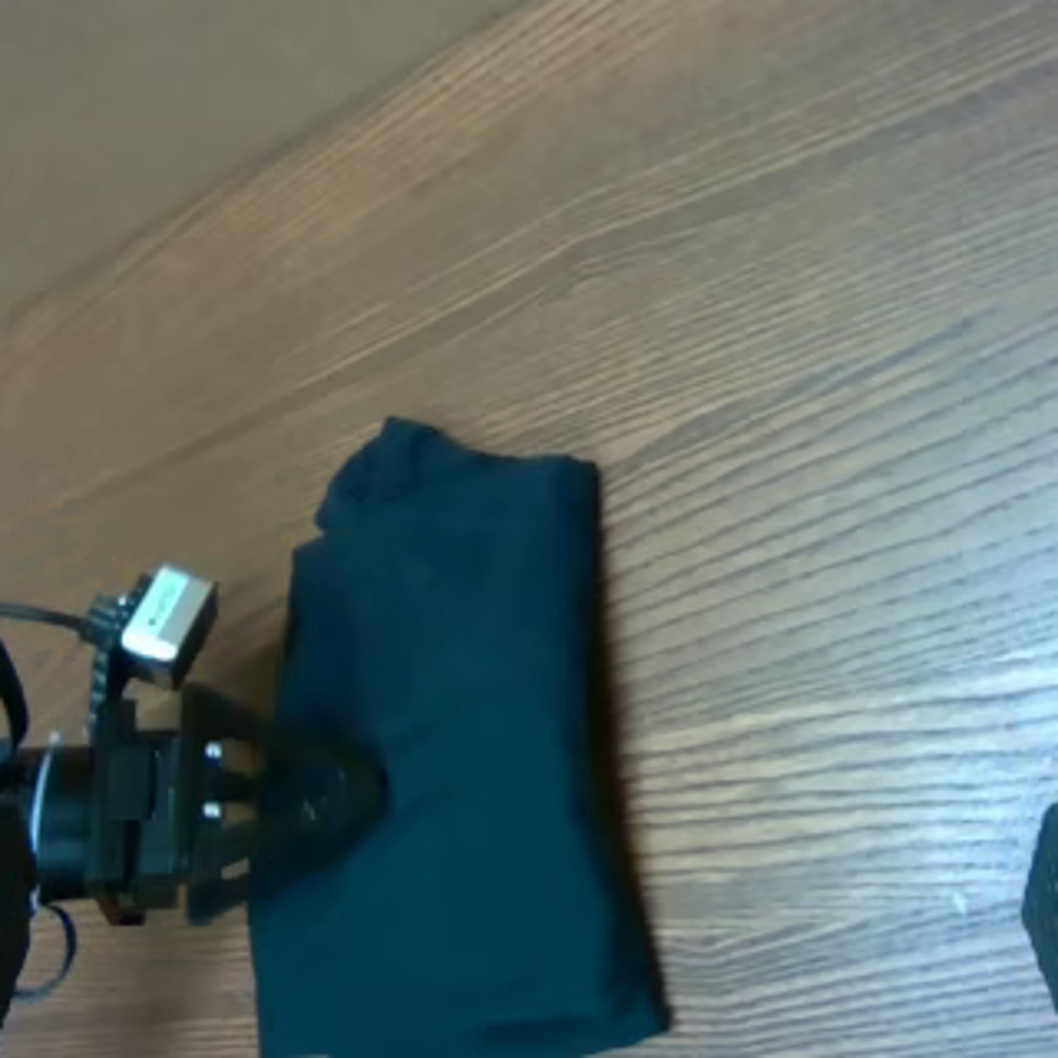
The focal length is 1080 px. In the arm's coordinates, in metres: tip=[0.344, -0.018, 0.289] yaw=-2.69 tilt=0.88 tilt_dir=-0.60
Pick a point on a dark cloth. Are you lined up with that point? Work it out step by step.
Dark cloth: pixel (461, 943)
Spot straight below the gripper: (1013, 811)
Gap right in the picture ≈ -0.193 m
Gap up in the picture ≈ -0.049 m
Picture right, in the arm's axes = (cos(yaw), sin(yaw)) = (cos(-2.69), sin(-2.69)) = (-0.900, -0.436)
Picture up, in the arm's axes = (-sin(yaw), cos(yaw)) = (0.436, -0.900)
Move = gap right · picture right + gap up · picture up = -0.193 · (-0.900, -0.436) + (-0.049) · (0.436, -0.900) = (0.152, 0.128) m
New position = tip + move = (0.344, -0.018) + (0.152, 0.128) = (0.496, 0.110) m
Length of the move = √(0.152² + 0.128²) = 0.199 m
Lined up (within 0.02 m)? 0.199 ≥ 0.02, so no
